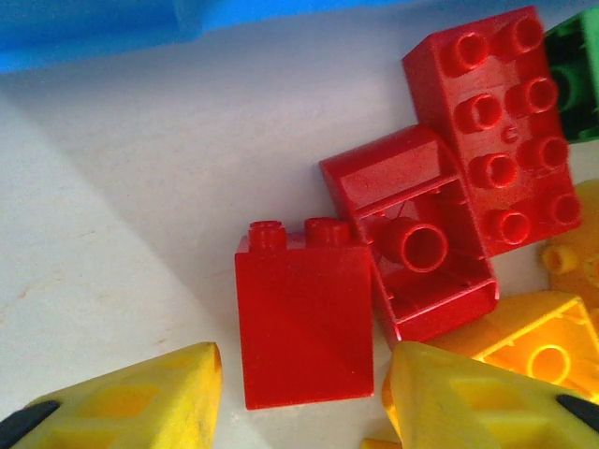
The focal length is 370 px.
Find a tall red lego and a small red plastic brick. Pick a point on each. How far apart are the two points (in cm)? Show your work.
Tall red lego: pixel (396, 186), depth ≈ 9.7 cm
Small red plastic brick: pixel (304, 285), depth ≈ 8.6 cm
Offset across the image ≈ 3.4 cm
Depth offset = 9.7 - 8.6 = 1.1 cm
Distance = √(offset across the image² + depth offset²) = √(3.4² + 1.1²) = 3.6 cm
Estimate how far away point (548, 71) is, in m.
0.098
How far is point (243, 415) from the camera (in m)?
0.120
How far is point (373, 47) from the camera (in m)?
0.113
